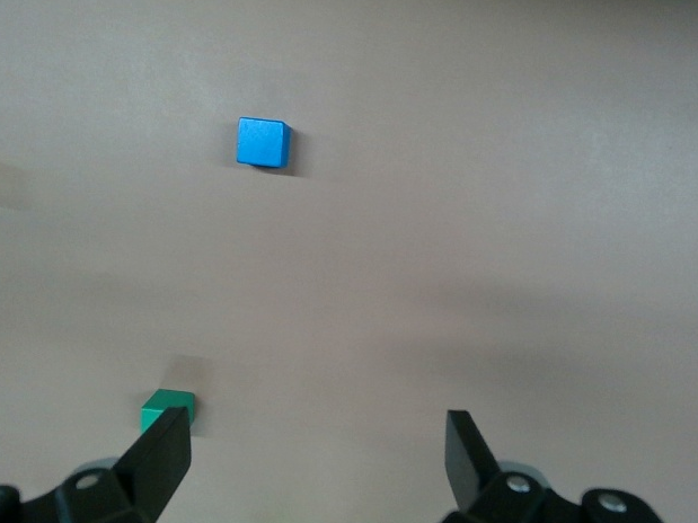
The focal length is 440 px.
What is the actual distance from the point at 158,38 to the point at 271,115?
15.3 centimetres

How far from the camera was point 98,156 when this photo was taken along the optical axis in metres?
0.528

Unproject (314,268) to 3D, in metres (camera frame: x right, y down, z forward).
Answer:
(-0.044, 0.009, 0.554)

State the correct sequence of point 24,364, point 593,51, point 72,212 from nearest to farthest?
point 593,51 → point 72,212 → point 24,364

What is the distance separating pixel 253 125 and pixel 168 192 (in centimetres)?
15.0

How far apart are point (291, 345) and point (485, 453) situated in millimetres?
477

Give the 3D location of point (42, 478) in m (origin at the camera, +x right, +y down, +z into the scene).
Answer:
(-0.441, 0.312, 0.624)

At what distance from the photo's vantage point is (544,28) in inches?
19.32

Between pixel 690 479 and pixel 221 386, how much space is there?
0.668m

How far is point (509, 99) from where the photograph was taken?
507 mm

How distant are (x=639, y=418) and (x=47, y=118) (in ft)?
2.804

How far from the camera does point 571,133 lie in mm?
514

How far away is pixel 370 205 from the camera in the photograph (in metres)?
0.536

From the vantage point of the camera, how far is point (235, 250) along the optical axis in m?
0.550

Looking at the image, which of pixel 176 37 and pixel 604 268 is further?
pixel 604 268

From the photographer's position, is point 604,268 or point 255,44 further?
point 604,268

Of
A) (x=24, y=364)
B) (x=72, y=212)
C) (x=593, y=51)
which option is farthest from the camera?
(x=24, y=364)

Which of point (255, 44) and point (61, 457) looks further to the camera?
point (61, 457)

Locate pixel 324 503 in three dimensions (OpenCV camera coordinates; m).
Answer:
(-0.036, 0.350, 0.627)

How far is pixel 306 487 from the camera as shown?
0.622 m

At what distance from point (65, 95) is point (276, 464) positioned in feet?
1.797

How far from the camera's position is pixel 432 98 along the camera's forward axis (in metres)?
0.508

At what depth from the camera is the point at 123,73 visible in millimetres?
508
